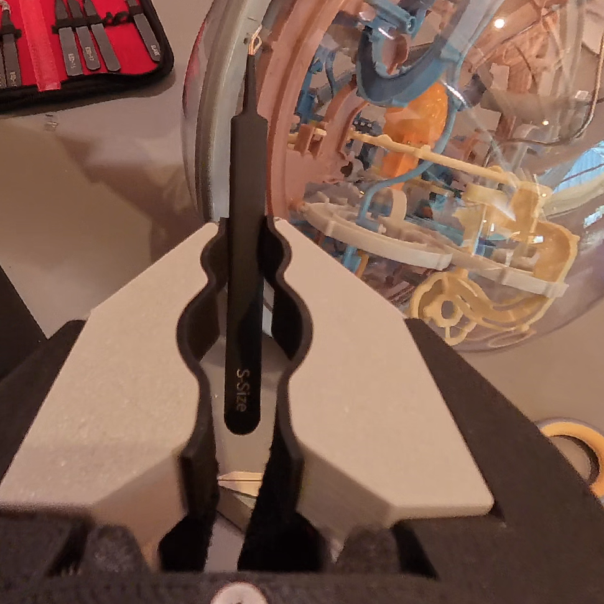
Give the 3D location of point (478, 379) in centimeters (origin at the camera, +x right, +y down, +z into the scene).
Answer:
(2.8, 1.3, 8.7)

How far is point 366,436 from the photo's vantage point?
75 millimetres

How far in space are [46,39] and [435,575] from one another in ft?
1.389

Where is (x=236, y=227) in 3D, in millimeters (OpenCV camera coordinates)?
(-19, -20, 134)

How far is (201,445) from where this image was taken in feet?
0.236

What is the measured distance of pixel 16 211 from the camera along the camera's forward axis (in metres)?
0.286

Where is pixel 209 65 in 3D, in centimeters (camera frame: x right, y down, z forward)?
(-3.0, -7.4, 15.0)

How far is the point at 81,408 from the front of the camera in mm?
74

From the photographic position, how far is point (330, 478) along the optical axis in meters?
0.070

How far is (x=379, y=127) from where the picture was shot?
158mm

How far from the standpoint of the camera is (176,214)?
0.305 metres

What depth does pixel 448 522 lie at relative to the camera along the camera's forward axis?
0.219 ft

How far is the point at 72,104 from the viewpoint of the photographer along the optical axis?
0.332m
